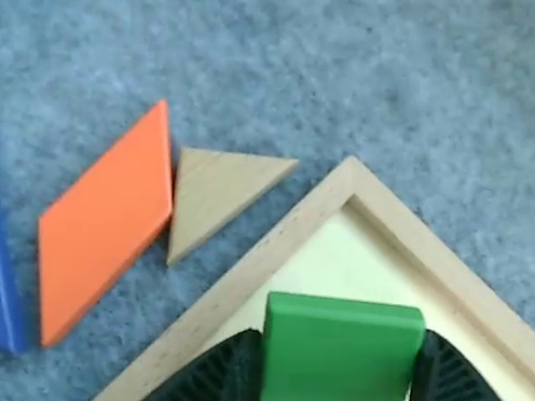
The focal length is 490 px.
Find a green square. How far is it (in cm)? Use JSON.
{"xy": [340, 355], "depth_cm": 11.1}
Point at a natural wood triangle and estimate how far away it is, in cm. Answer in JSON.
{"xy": [218, 182], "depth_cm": 13.9}
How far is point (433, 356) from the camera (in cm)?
11.0
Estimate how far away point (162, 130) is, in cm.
13.9
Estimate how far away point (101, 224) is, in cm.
13.3
